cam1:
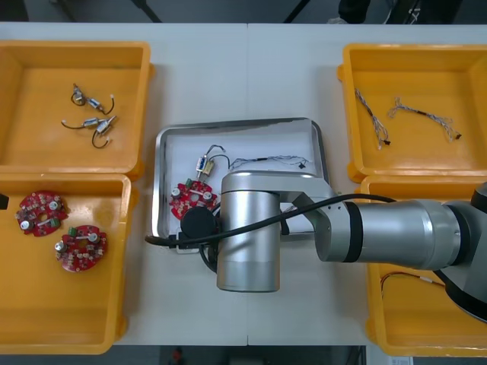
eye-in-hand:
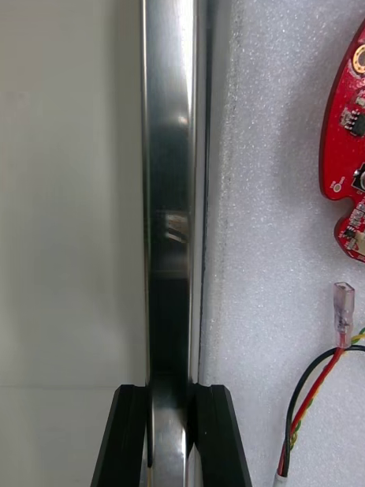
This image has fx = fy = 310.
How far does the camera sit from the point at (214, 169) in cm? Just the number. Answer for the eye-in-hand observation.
10.2

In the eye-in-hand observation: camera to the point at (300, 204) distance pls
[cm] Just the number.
10.6

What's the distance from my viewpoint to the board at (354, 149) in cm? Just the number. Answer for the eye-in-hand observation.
9.5

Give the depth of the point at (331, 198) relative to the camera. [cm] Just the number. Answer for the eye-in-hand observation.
9.9

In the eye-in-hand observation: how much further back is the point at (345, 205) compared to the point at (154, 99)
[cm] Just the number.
3.7

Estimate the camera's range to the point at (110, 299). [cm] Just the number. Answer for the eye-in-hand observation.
11.5

